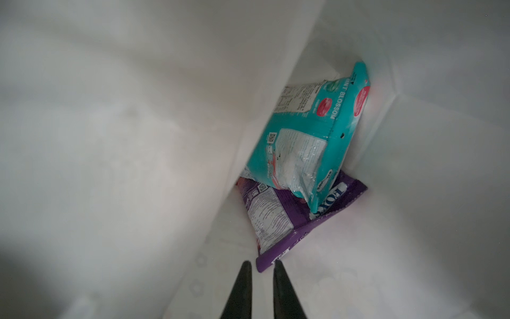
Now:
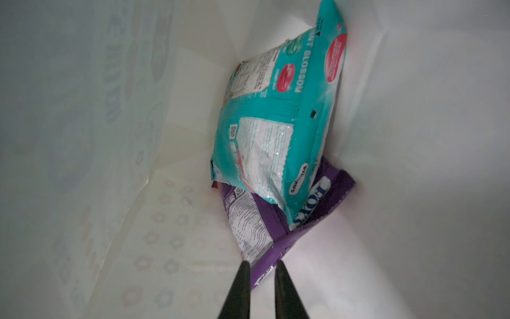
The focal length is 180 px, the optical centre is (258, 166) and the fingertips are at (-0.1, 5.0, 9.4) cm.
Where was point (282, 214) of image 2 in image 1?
[304, 206]
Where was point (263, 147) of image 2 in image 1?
[300, 153]
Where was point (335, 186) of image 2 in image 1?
[350, 190]
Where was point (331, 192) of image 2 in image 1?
[346, 194]
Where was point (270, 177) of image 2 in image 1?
[301, 176]
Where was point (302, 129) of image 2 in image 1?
[333, 145]
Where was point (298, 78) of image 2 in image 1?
[334, 109]
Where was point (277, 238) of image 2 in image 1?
[297, 225]
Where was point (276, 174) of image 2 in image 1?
[306, 174]
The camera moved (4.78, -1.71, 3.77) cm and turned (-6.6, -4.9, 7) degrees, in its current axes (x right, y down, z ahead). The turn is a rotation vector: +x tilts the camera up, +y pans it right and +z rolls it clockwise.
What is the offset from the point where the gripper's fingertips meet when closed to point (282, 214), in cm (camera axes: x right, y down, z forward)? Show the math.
In image 1: (304, 206)
Lens distortion: small
Without the rotation = (304, 206) rotated by (6.6, 4.9, -7) degrees = (323, 179)
Parallax in x = 323 - 282 = 41 px
Pixels from centre = 323 - 258 = 65 px
Depth = (focal length × move right - pixels from centre × move ahead) / parallax = (180 × 4.78 - 65 × 3.77) / 41 = (860.4 - 245.05) / 41 = 615.35 / 41 = 15.0 cm
Right of the camera ≈ 1.9 cm
Down from the camera ≈ 3.7 cm
From the fingertips = (right, down, depth) - fingertips = (1.9, 3.7, 15.0) - (-0.1, 5.0, 9.4) = (2.0, -1.3, 5.6) cm
Between the fingers? no
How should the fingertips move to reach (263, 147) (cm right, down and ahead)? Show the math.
In image 1: (300, 153)
Lens distortion: small
Without the rotation = (300, 153) rotated by (6.6, 4.9, -7) degrees = (314, 125)
Parallax in x = 314 - 263 = 51 px
Pixels from centre = 314 - 258 = 56 px
Depth = (focal length × move right - pixels from centre × move ahead) / parallax = (180 × 4.78 - 56 × 3.77) / 51 = (860.4 - 211.12) / 51 = 649.28 / 51 = 12.7 cm
Right of the camera = (x - centre x) × depth / focal length = (263 - 258) × 12.7 / 180 = 0.4 cm
Down from the camera = (y - centre y) × depth / focal length = (147 - 166) × 12.7 / 180 = -1.3 cm
From the fingertips = (right, down, depth) - fingertips = (0.4, -1.3, 12.7) - (-0.1, 5.0, 9.4) = (0.5, -6.3, 3.3) cm
Between the fingers? no
